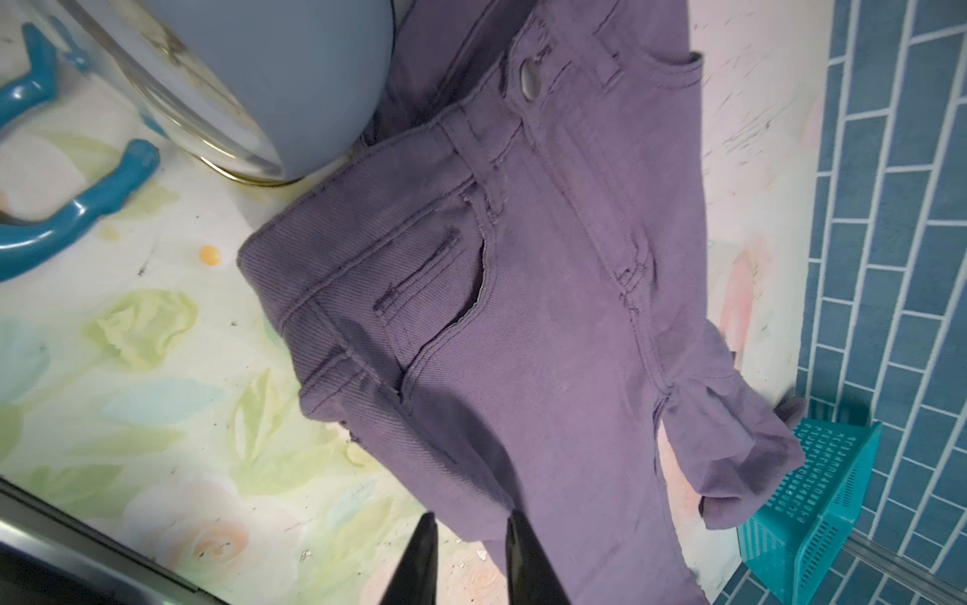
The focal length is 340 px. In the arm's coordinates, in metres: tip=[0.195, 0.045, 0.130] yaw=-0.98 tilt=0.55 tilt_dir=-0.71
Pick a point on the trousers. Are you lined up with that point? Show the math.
Trousers: at (478, 284)
Where the gripper would land: (397, 411)
Error right in the picture ≈ 0.065 m
Error up in the picture ≈ 0.034 m
Picture right, in the arm's axes = (cos(yaw), sin(yaw)) = (cos(-0.98), sin(-0.98)) = (0.557, -0.830)
Picture up, in the arm's axes = (-sin(yaw), cos(yaw)) = (0.830, 0.557)
Move = error right * picture right + error up * picture up = 0.065 * (0.557, -0.830) + 0.034 * (0.830, 0.557) = (0.064, -0.035) m
Goal = tip + move = (0.195, 0.045) + (0.064, -0.035) = (0.259, 0.010) m
Length of the move = sqrt(0.064^2 + (-0.035)^2) = 0.073 m
Lined up (within 0.02 m)? 0.073 >= 0.02, so no
